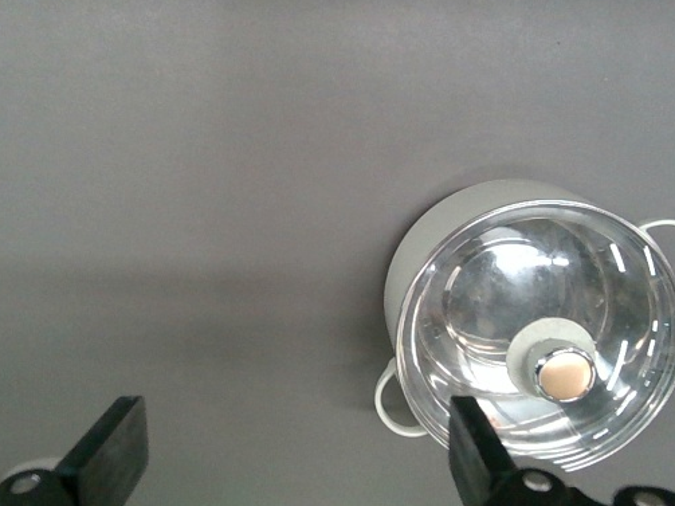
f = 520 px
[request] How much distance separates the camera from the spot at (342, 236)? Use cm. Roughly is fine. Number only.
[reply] 56
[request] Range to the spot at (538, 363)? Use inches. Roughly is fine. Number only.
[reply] 15
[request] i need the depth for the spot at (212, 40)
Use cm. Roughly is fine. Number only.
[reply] 51
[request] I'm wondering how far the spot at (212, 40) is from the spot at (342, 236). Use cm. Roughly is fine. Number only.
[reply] 24
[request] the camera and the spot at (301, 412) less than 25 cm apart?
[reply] nope
